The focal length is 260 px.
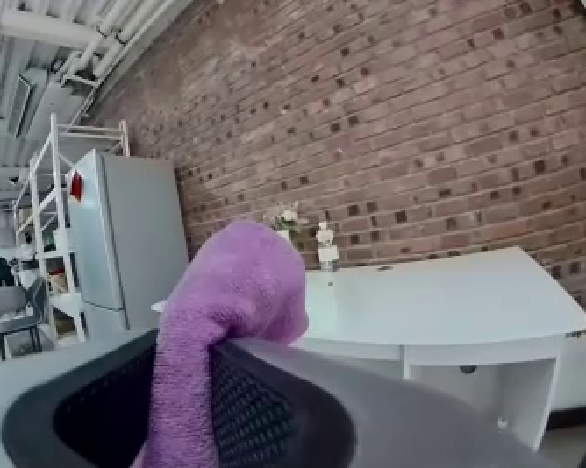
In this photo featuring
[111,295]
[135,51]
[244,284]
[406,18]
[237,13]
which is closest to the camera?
[244,284]

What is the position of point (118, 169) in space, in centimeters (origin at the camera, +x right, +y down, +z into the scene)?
(-89.9, -33.9, 115.2)

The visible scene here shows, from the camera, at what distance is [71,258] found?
1.312 metres

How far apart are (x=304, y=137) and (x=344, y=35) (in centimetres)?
49.1

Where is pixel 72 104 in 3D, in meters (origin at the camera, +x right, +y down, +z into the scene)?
(-2.147, -1.341, 1.840)

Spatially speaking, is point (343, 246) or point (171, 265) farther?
point (171, 265)

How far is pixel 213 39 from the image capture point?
4.303 ft

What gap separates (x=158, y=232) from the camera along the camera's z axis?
53.85 inches

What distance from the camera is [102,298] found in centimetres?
112.1

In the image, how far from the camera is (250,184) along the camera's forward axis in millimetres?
1370

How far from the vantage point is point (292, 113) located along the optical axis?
120.9 centimetres

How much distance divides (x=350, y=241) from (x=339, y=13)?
3.302 ft

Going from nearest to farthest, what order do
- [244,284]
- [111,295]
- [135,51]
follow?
1. [244,284]
2. [111,295]
3. [135,51]

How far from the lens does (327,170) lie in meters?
1.188

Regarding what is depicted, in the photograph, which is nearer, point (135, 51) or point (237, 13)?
point (237, 13)

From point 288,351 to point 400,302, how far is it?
68.4 cm

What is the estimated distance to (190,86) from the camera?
4.744 ft

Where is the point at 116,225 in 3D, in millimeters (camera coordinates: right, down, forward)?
(-864, -27, 1119)

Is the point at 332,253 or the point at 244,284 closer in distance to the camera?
the point at 244,284

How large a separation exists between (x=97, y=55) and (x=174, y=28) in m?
0.768

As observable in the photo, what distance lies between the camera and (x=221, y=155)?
1.418m

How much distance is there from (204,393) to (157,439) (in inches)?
1.14

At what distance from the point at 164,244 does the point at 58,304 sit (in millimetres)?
1085
